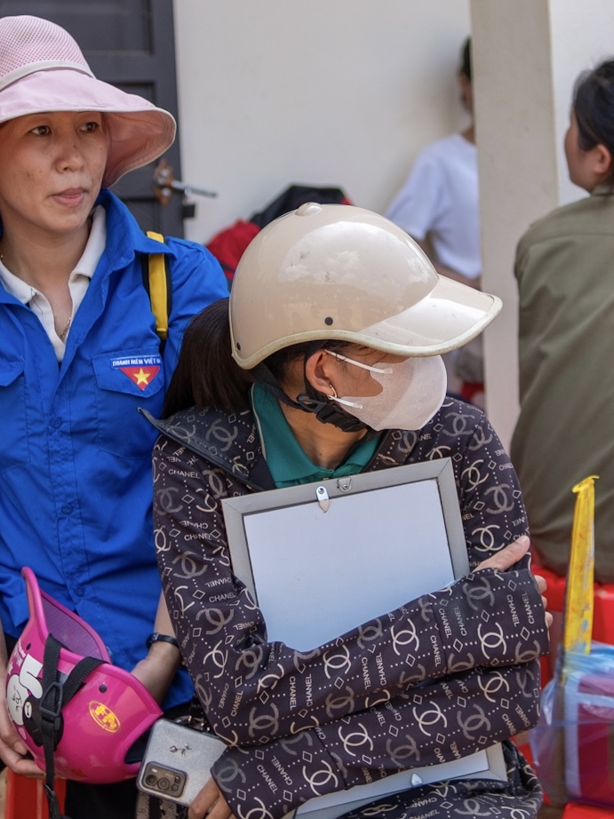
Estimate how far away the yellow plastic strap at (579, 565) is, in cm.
245.5
